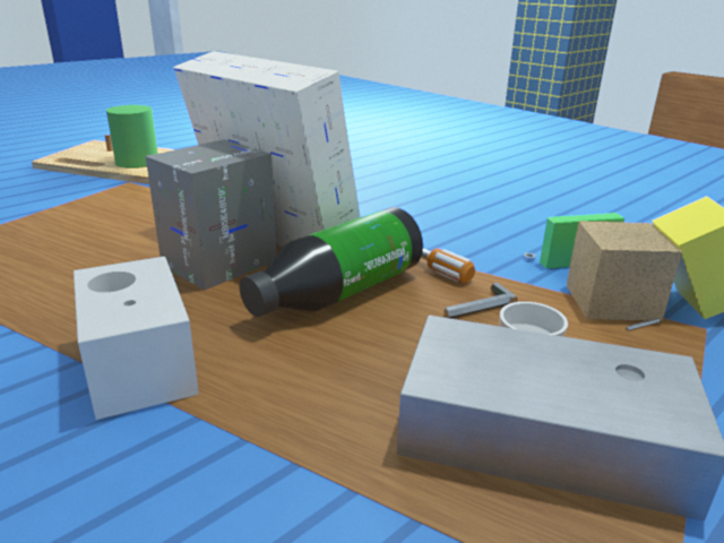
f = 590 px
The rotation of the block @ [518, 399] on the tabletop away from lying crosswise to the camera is 16 degrees.
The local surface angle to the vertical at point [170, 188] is 0 degrees.
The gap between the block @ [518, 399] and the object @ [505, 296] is 0.07 metres.
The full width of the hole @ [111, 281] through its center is 0.03 metres.
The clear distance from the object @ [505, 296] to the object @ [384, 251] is 0.06 metres.
